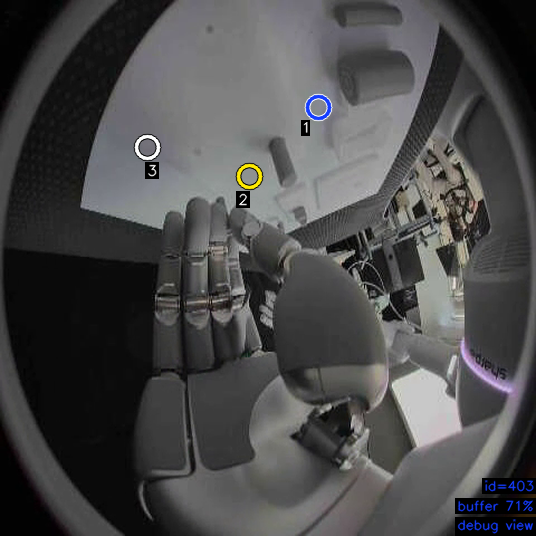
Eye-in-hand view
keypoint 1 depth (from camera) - 10.4 cm.
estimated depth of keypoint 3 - 8.5 cm.
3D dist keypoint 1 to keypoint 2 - 9.6 cm.
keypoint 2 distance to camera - 16.2 cm.
